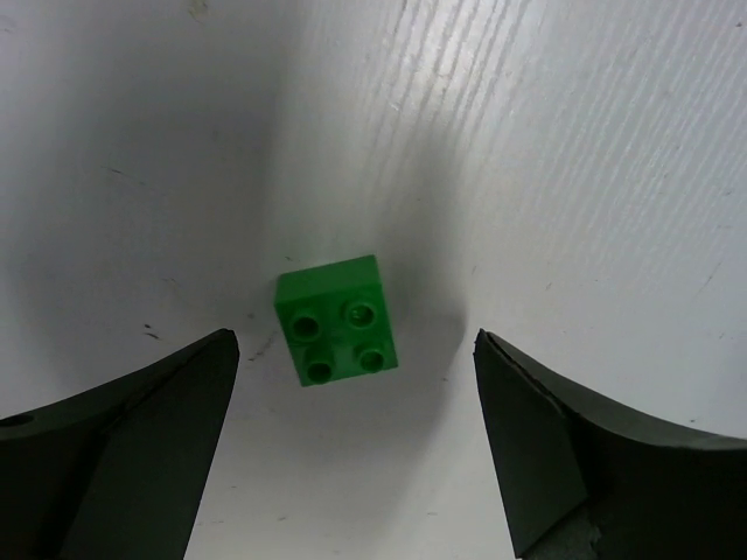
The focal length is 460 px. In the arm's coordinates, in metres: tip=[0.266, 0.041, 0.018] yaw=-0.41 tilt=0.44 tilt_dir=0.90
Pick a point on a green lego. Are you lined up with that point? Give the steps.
Green lego: at (330, 306)
Going straight down, the gripper lands at: (354, 337)
Error right in the image ≈ -0.008 m
Error up in the image ≈ 0.017 m
Image right, in the arm's axes = (cos(yaw), sin(yaw)) = (cos(-0.41), sin(-0.41)) = (0.917, -0.399)
Image up, in the arm's axes = (-sin(yaw), cos(yaw)) = (0.399, 0.917)
Move = error right × image right + error up × image up = -0.008 × (0.917, -0.399) + 0.017 × (0.399, 0.917) = (-0.001, 0.019) m
Goal = tip + move = (0.266, 0.041) + (-0.001, 0.019) = (0.265, 0.060) m
Length of the move = √((-0.001)² + 0.019²) = 0.019 m
Lined up (within 0.02 m)? 0.019 < 0.02, so yes
